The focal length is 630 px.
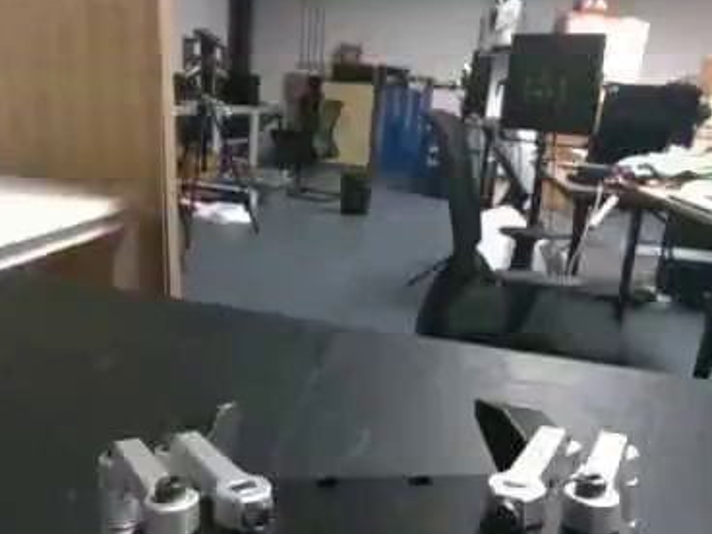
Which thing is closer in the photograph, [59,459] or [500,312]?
[59,459]

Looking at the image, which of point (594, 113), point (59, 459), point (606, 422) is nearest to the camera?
point (59, 459)

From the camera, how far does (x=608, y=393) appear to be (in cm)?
53.9

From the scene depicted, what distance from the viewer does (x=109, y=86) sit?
4.848 feet

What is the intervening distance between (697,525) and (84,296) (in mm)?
582

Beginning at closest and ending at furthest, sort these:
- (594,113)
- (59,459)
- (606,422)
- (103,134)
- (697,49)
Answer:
(59,459) → (606,422) → (103,134) → (594,113) → (697,49)

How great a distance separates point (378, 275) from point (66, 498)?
345.8cm

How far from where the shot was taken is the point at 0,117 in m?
1.486

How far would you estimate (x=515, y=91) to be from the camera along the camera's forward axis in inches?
90.02

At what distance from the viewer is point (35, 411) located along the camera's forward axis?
432mm

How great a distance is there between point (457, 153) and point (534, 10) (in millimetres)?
5788

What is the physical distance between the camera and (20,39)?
143.4cm

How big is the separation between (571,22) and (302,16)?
2916 mm

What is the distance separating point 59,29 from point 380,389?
133.6 centimetres

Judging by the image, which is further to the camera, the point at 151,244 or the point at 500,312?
the point at 500,312

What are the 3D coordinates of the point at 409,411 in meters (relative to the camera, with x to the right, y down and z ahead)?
(0.040, 0.108, 0.478)

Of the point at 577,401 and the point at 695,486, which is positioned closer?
the point at 695,486

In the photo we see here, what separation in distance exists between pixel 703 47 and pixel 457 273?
6102mm

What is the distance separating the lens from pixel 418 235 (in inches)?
193.48

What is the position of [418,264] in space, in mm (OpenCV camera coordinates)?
(400, -19, 4098)

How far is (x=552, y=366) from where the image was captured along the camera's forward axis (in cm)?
58.5

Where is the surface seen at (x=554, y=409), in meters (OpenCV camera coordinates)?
(0.156, 0.112, 0.503)

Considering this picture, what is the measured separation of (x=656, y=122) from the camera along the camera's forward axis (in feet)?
11.843
